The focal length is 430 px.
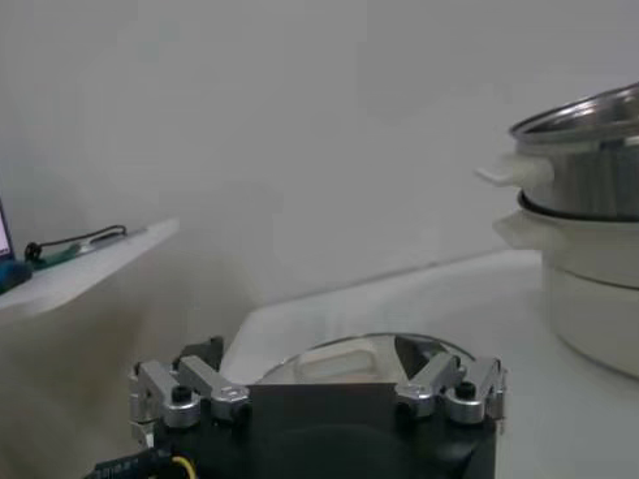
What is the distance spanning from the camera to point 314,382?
1.644 feet

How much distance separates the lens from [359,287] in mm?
764

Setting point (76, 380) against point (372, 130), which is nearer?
point (372, 130)

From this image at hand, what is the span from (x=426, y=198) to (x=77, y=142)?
64.5 centimetres

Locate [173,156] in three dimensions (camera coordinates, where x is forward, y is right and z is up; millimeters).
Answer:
(760, -266, 150)

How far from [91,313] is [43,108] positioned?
0.416 meters

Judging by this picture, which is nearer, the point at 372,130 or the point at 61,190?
the point at 372,130

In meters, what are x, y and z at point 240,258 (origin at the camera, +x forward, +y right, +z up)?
(0.799, -0.151, -0.036)

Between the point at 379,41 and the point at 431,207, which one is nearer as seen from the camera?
the point at 379,41

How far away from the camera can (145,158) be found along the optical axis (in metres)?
0.765

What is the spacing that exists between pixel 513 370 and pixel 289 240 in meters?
0.443

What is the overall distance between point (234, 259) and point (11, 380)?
649mm

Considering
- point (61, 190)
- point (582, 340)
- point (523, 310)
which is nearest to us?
point (582, 340)

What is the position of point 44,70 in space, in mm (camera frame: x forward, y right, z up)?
(741, -501, 308)

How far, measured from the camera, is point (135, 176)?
2.546 feet

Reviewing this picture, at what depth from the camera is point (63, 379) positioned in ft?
3.020

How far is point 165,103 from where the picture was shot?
2.416 ft

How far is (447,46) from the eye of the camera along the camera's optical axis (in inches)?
26.58

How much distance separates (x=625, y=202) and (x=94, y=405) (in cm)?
103.4

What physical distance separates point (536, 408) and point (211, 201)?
59.4 centimetres

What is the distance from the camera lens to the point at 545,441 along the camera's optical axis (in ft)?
1.127

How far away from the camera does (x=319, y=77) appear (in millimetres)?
703

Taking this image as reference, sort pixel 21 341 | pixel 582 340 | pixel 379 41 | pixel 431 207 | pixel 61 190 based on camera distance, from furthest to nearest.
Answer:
pixel 21 341 > pixel 61 190 > pixel 431 207 > pixel 379 41 > pixel 582 340
